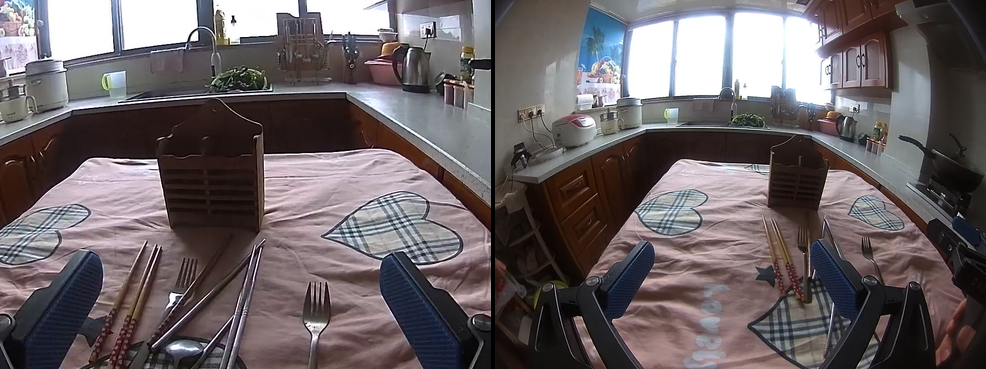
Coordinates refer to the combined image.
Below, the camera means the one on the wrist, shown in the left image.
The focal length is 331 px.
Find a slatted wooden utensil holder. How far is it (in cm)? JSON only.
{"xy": [212, 184], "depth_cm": 46.3}
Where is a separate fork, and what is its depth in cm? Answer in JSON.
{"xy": [312, 347], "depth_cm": 25.4}
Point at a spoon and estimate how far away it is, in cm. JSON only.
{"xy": [182, 351], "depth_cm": 25.8}
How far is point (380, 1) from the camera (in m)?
1.511
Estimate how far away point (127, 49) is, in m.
2.207
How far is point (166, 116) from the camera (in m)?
1.570
